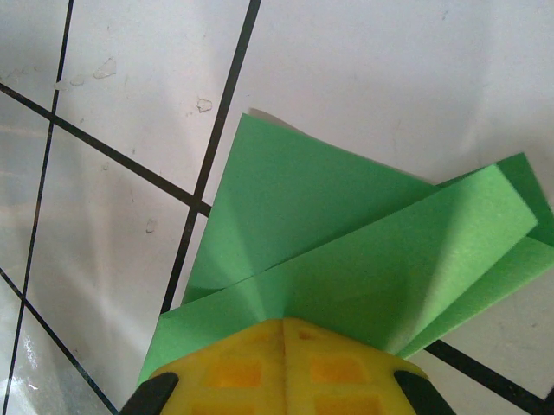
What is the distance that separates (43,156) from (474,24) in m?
0.181

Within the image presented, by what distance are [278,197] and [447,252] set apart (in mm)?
42

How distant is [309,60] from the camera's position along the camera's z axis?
88mm

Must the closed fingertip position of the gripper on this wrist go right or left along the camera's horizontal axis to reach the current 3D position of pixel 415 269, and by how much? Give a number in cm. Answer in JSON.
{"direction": "right", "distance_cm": 2.6}

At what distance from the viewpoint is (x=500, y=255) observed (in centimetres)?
6.3

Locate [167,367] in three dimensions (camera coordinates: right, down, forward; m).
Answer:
(-0.022, 0.031, 0.067)

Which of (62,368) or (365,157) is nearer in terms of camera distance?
(365,157)

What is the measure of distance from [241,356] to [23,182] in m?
0.169

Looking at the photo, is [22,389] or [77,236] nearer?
[77,236]

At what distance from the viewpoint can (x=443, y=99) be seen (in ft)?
0.235

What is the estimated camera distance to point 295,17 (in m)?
0.089

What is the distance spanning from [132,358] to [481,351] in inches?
4.79

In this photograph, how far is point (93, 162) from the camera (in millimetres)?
142

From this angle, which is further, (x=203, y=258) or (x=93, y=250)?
(x=93, y=250)

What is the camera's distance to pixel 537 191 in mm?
62

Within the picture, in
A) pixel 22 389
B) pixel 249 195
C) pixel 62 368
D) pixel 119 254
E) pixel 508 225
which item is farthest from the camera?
pixel 22 389

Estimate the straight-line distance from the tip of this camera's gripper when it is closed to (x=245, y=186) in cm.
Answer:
4.3

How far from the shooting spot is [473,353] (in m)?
0.071

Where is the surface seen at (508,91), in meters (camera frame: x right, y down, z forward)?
(0.045, -0.023, 0.066)

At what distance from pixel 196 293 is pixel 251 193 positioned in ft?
0.129

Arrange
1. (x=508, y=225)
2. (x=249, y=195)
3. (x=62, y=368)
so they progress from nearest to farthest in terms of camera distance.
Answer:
(x=508, y=225) < (x=249, y=195) < (x=62, y=368)

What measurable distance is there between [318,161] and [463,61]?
3.7 cm

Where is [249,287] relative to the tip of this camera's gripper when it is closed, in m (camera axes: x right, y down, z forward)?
(-0.009, -0.013, 0.001)

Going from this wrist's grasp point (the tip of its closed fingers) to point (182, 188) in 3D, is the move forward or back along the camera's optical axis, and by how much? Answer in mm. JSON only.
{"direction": "forward", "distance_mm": 21}

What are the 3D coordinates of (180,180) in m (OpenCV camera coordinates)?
(-0.032, -0.010, 0.115)

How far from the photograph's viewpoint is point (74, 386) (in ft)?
0.523

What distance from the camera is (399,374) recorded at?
2.43 inches
